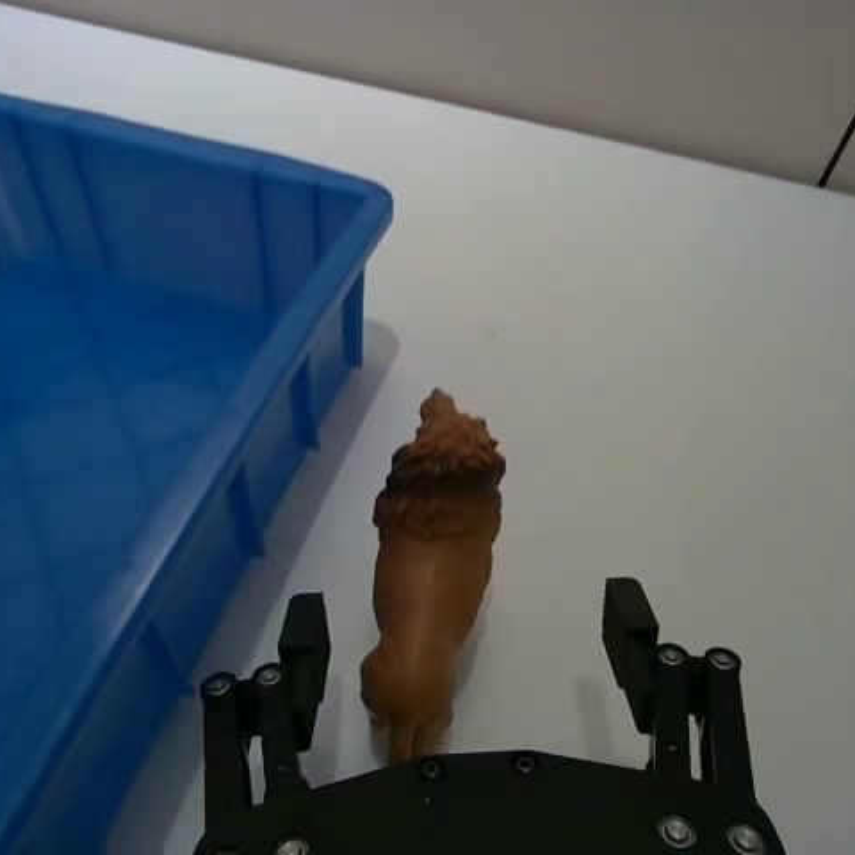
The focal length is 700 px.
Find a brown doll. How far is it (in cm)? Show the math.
Pixel: (431, 533)
Opposite edges: (375, 569), (486, 588)
Size in the image = √((486 − 375)² + (588 − 569)²) = 113 px
Physical size ≈ 3.0 cm
Distance from the camera = focal length × physical size / size in the image = 700 × 3.0 / 113 = 18.6 cm
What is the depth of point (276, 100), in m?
0.436
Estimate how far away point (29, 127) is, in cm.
26.2
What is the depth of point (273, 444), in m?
0.216
